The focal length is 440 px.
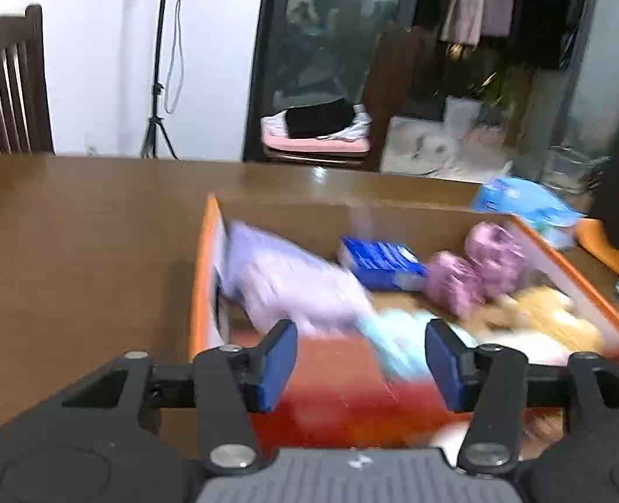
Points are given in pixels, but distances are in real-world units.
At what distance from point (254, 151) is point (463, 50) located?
2.138 meters

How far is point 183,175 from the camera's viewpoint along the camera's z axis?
23.25 inches

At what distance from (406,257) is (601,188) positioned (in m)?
0.457

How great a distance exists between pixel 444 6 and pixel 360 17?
144.8 centimetres

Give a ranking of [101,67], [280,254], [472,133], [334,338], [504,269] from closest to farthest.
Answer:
[334,338]
[280,254]
[504,269]
[101,67]
[472,133]

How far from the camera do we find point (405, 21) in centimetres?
172.7

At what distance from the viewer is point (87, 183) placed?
53.3 centimetres

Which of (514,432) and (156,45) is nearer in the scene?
(514,432)

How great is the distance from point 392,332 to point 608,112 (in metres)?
2.584

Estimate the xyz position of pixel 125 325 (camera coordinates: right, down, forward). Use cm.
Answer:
(-15.2, 6.2, 33.5)

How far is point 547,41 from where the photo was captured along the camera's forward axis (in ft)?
8.753

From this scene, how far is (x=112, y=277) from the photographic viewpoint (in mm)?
383

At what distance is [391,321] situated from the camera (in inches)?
12.88

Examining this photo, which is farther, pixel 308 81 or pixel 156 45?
pixel 308 81

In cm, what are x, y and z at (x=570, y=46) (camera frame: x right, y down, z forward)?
(192.5, -152.8, 258.1)

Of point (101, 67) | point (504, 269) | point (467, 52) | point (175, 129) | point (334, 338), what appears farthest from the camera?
point (467, 52)

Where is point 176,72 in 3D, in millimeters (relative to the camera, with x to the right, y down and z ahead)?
(-566, -721, 1639)

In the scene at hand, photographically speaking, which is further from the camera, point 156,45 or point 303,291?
point 156,45

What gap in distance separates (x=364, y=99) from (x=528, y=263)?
1.483 metres

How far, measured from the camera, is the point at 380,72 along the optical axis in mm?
1601

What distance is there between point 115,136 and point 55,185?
1.377 meters

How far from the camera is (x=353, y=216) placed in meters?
0.426

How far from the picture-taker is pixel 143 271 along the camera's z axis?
39.9cm
